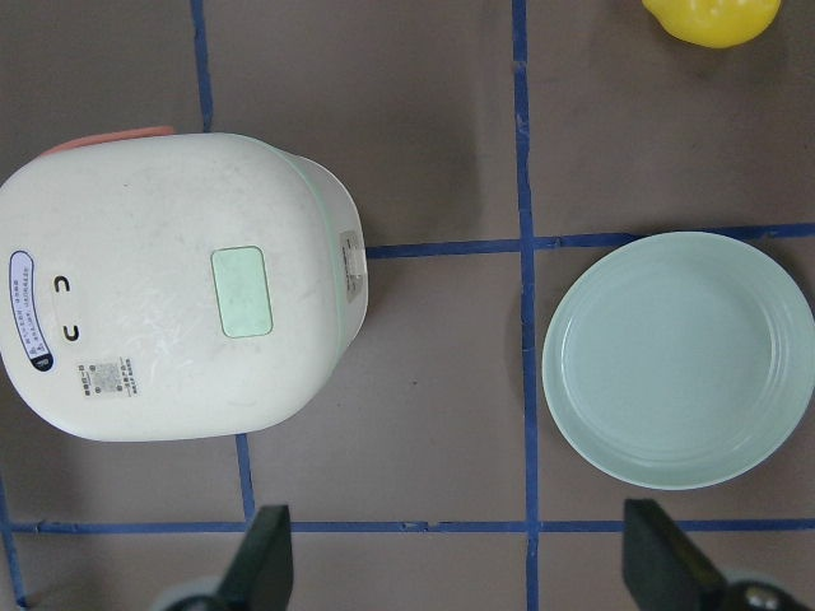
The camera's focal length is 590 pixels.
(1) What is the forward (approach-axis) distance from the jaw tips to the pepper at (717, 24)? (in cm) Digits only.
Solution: 24.7
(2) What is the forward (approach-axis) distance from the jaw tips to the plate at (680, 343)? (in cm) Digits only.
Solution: 29.7
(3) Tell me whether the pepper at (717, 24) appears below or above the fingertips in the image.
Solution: above
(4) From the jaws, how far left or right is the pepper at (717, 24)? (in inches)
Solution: right by 7.5
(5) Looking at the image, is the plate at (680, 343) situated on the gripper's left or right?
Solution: right
